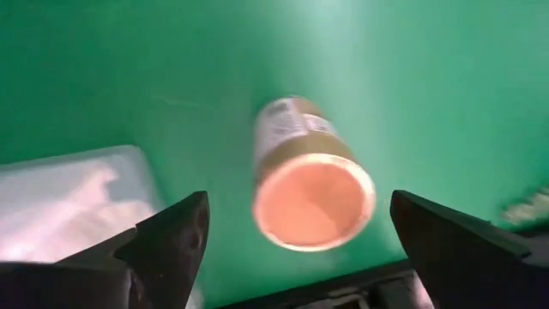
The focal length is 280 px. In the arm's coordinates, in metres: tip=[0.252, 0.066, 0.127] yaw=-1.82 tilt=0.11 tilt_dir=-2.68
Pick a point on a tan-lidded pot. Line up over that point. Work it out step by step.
Tan-lidded pot: at (310, 182)
Going straight down, the gripper lands at: (296, 168)
Offset right in the image ≈ 0.008 m
Offset up in the image ≈ -0.009 m
Image right, in the arm's axes = (cos(yaw), sin(yaw)) = (cos(-1.82), sin(-1.82)) = (-0.247, -0.969)
Image up, in the arm's axes = (-sin(yaw), cos(yaw)) = (0.969, -0.247)
Move = offset right × image right + offset up × image up = 0.008 × (-0.247, -0.969) + (-0.009) × (0.969, -0.247) = (-0.011, -0.006) m
Target = tip + move = (0.252, 0.066) + (-0.011, -0.006) = (0.241, 0.060) m
Length of the move = √((-0.011)² + (-0.006)²) = 0.013 m
Lined up to begin with (within 0.02 m)? 0.013 < 0.02, so yes
